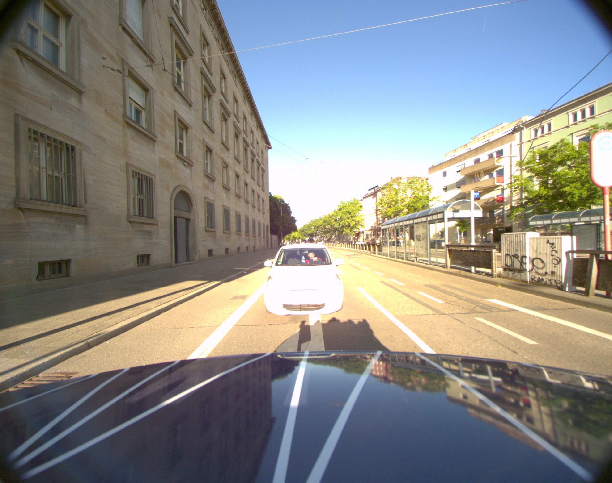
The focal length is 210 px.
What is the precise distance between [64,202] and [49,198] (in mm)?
504

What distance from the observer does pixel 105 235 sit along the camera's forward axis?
792 centimetres

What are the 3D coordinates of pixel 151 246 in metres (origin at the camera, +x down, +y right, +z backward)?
(0.11, -7.40, -10.23)

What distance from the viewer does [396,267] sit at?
12.3 metres

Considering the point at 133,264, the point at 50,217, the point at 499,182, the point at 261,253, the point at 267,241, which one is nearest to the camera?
the point at 50,217

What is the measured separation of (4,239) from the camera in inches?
208

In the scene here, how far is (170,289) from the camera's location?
7394 mm

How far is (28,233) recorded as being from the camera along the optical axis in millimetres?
5739

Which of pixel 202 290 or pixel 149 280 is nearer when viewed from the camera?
pixel 202 290

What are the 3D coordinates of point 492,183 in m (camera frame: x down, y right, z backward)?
(-8.52, 26.07, -30.18)

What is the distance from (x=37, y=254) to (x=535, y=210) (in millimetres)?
38704

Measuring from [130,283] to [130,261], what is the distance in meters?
1.31

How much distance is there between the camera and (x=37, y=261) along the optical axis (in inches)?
232

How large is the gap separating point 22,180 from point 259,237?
26941 millimetres

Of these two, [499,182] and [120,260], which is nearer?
[120,260]

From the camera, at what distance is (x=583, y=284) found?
16.0 ft

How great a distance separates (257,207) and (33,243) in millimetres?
25973

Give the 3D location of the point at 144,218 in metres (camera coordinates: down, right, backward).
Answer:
(-1.20, -7.66, -10.13)

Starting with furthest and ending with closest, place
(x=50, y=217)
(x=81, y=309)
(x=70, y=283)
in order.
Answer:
(x=70, y=283) → (x=50, y=217) → (x=81, y=309)

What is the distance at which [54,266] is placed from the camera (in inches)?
257

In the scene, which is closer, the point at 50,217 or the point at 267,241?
the point at 50,217

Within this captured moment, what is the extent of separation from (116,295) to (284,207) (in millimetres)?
54919

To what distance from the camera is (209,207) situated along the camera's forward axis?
16280 millimetres
